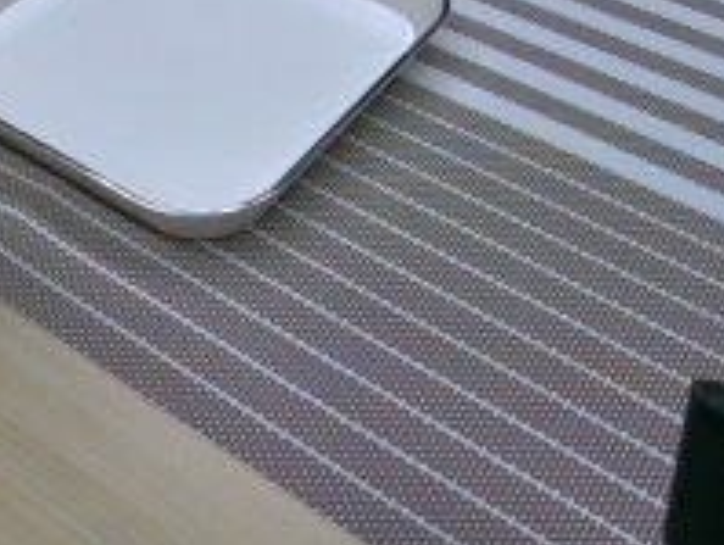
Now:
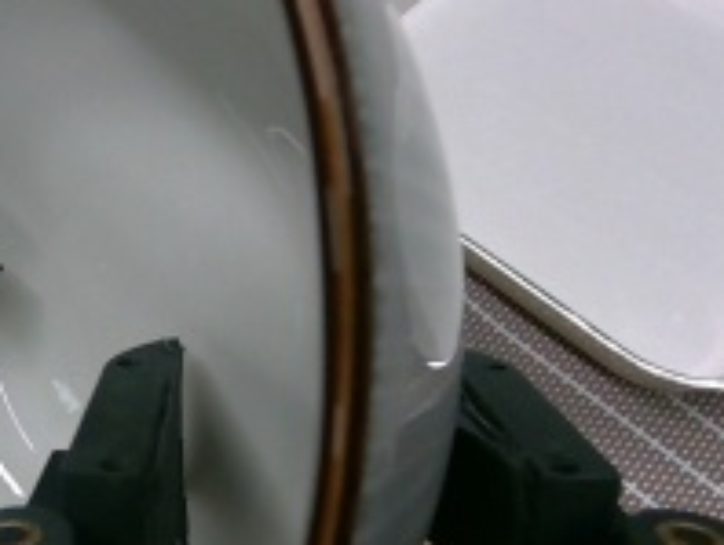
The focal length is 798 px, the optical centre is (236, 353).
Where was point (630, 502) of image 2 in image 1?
[160, 316]
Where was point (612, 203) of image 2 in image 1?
[173, 113]
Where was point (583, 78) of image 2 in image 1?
[163, 29]
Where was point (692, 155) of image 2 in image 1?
[240, 76]
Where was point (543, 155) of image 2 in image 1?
[124, 84]
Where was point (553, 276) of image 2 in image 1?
[120, 167]
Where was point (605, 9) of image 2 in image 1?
out of view
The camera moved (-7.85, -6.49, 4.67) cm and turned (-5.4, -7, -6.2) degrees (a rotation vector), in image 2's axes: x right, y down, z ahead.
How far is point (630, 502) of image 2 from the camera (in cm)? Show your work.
Match in image 1: (160, 316)
Lens distortion: small
Without the rotation = (160, 316) rotated by (5.4, 7, 6.2) degrees = (266, 238)
Parallax in x = 266 - 630 = -364 px
Pixels from centre = 266 - 236 = 30 px
Depth = (focal length * move right - pixels from centre * move ahead) / parallax = (798 * (-7.85) - 30 * 4.67) / (-364) = (-6264.3 - 140.1) / (-364) = -6404.4 / (-364) = 17.6 cm
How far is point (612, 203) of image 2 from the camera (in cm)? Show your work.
Match in image 1: (173, 113)
Lens distortion: small
Without the rotation = (173, 113) rotated by (5.4, 7, 6.2) degrees = (301, 28)
Parallax in x = 301 - 612 = -311 px
Pixels from centre = 301 - 236 = 65 px
Depth = (focal length * move right - pixels from centre * move ahead) / parallax = (798 * (-7.85) - 65 * 4.67) / (-311) = (-6264.3 - 303.55) / (-311) = -6567.85 / (-311) = 21.1 cm
